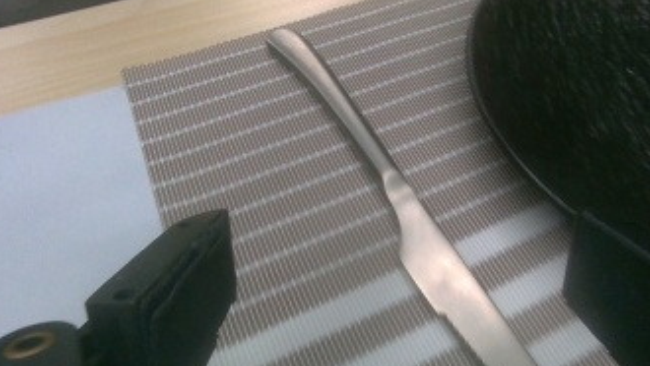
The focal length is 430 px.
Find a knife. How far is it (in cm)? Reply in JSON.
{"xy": [457, 298], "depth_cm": 15.7}
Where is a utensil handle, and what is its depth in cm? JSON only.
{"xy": [286, 42], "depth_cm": 21.7}
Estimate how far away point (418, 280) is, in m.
0.16
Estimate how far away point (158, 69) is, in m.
0.21
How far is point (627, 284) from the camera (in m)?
0.08
